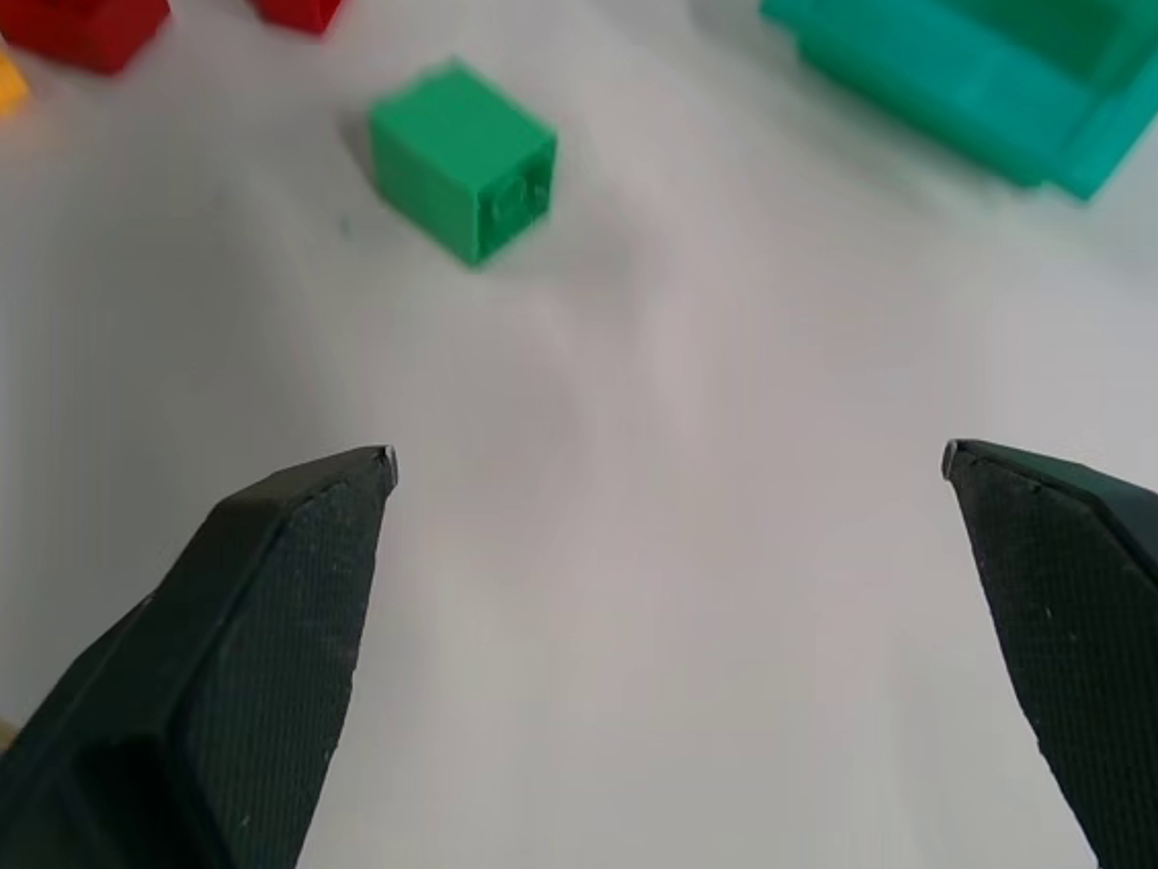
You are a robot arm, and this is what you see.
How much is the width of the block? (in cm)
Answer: About 5.0 centimetres across.
